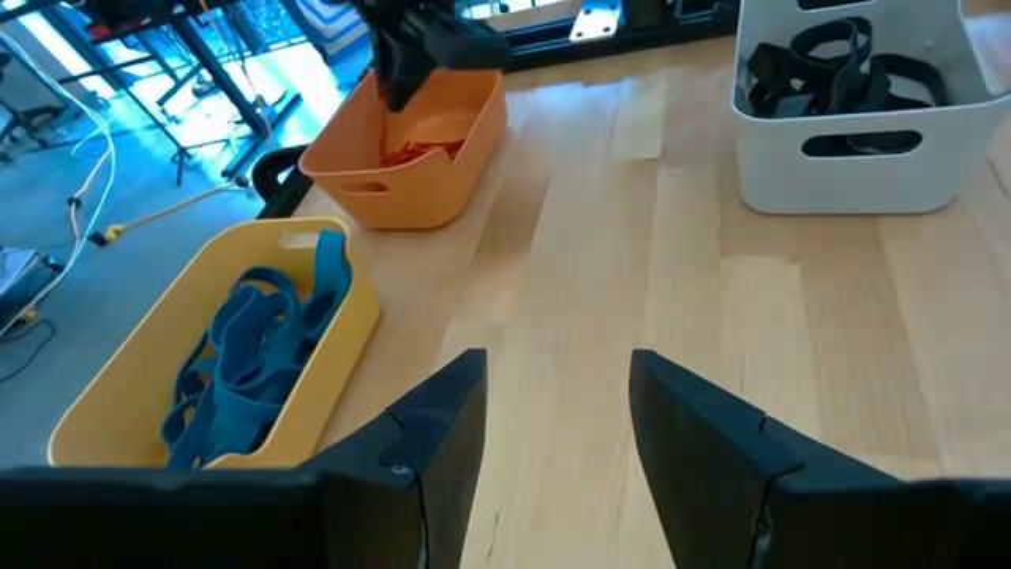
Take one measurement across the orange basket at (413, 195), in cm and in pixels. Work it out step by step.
Real size ≈ 16.9 cm
Edges: (307, 149), (493, 149)
Apparent size = 493 − 307 = 186 px
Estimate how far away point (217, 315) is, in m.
0.370
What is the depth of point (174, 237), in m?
2.551
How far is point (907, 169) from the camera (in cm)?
29.4
